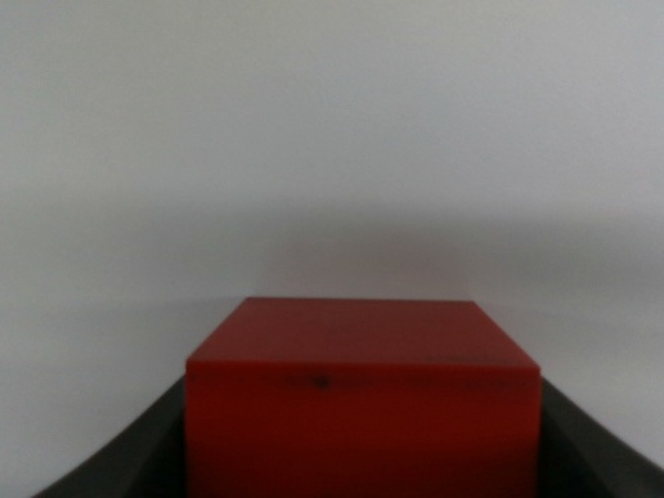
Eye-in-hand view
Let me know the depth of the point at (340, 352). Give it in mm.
Estimated at 101 mm.

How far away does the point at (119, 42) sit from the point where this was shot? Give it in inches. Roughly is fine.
Maybe 5 in.

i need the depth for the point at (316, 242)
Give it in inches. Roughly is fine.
The point at (316, 242) sits about 6 in away.

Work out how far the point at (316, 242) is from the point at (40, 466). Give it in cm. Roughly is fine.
Looks like 9 cm.

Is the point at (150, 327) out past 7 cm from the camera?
Yes

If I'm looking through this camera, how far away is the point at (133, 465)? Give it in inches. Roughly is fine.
Estimated at 3 in.

